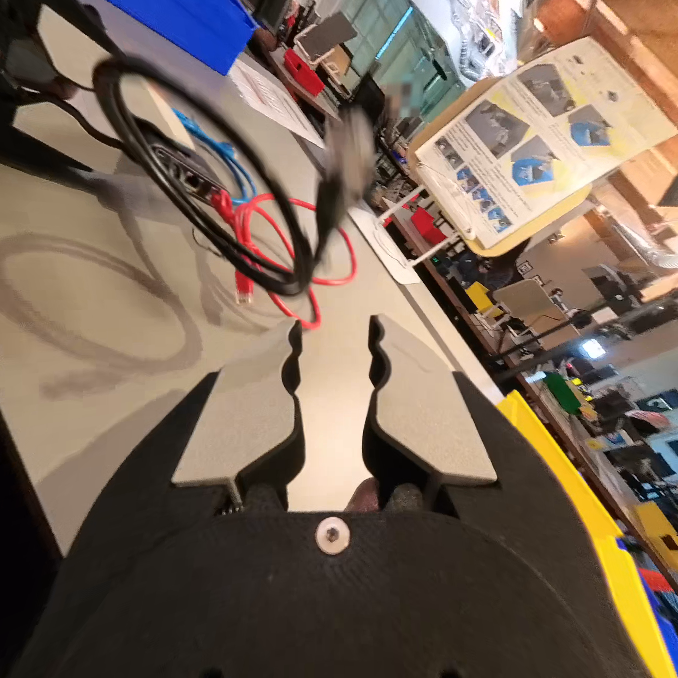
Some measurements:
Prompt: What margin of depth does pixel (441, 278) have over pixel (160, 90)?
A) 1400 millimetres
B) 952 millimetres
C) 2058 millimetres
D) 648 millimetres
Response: A)

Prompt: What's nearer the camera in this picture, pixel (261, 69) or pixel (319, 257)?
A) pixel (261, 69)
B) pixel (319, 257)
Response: B)

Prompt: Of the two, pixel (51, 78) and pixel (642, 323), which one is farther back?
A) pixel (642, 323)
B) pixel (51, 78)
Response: A)

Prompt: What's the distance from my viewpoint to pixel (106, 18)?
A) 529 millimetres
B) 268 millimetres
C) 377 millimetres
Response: C)

